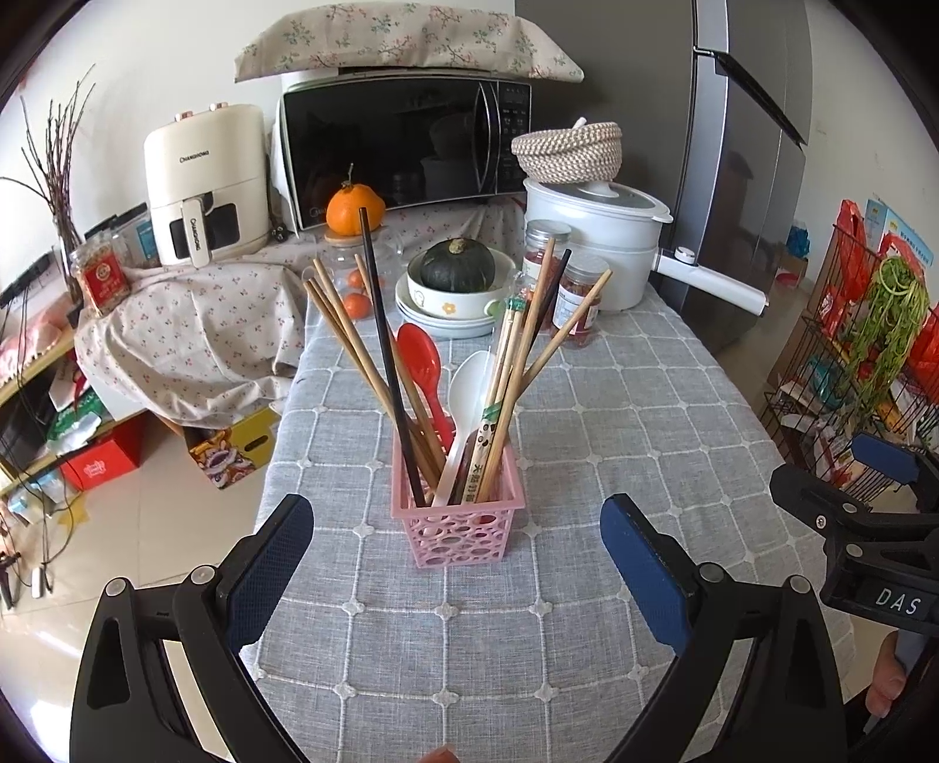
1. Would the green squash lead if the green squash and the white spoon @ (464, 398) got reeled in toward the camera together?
No.
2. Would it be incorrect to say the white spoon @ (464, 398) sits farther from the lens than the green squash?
Yes.
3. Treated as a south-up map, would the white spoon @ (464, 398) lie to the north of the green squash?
Yes.
